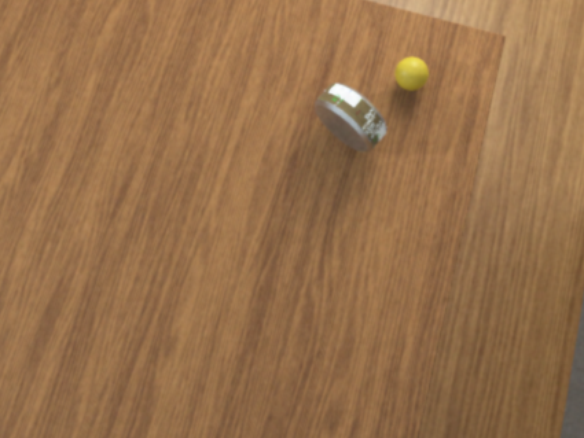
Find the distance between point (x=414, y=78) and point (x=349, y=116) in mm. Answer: 114
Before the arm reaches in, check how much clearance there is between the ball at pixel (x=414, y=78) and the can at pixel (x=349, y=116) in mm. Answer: 61
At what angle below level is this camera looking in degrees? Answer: 78
